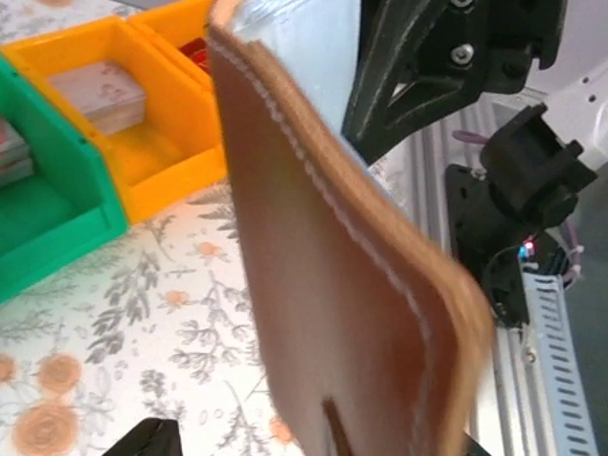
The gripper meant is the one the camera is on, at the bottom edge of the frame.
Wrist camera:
Should the end effector go left or right so it's aligned with the orange bin at pixel <181, 167>? Answer in JSON. -> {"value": "left"}
What left/right and up/down correction puts the card holder at pixel <369, 306> dead ahead of the jaws? (Unit: centimeters) Answer in JSON. Positive means right and up. -> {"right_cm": 0.7, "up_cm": 3.9}
Would the gripper still be short of the orange bin at pixel <181, 167> after advancing 90 centimeters in the direction it points? Answer in JSON. -> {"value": false}
